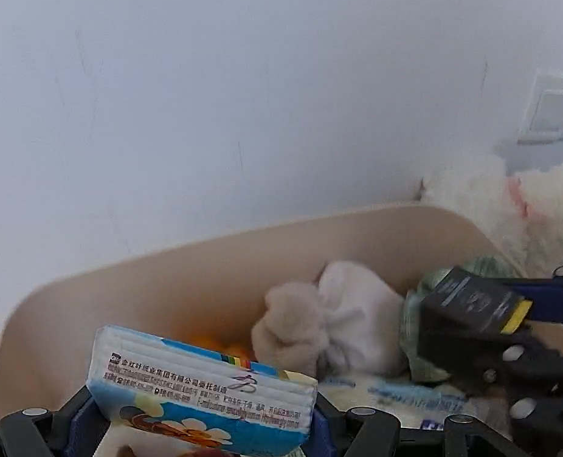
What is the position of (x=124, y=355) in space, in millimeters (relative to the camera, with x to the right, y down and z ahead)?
(-41, 33, 110)

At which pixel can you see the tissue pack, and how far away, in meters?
(202, 401), 0.110 meters

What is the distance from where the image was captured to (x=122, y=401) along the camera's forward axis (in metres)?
0.107

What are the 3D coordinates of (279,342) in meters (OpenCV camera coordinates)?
(0.000, 0.065, 0.253)

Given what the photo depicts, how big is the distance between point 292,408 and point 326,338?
14.5 cm

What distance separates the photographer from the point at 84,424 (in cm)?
10.0

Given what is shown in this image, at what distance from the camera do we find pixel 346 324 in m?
0.260

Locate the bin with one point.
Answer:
(92,292)

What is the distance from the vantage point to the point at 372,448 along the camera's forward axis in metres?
0.082

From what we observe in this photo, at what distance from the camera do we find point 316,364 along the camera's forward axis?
9.80 inches

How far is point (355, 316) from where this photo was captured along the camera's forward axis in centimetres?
26.3

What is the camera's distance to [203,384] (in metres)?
0.112

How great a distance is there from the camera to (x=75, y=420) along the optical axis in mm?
97
